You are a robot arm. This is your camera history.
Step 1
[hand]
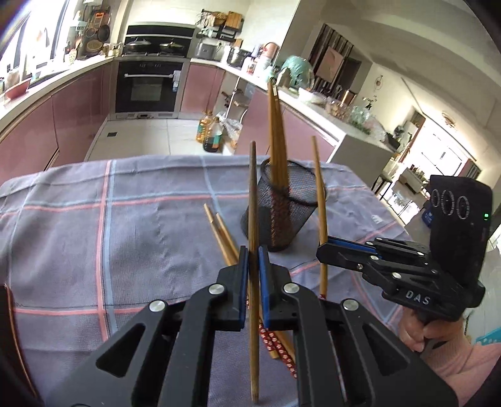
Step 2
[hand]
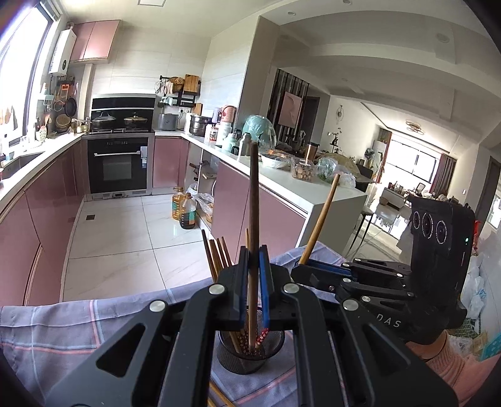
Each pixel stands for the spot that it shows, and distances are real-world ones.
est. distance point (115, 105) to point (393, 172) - 740 cm
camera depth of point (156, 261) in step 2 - 129 cm
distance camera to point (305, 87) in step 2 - 351 cm
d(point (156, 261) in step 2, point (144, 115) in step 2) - 181 cm
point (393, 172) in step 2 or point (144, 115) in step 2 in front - Point (144, 115) in step 2
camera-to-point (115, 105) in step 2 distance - 172 cm
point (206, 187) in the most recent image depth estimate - 173 cm
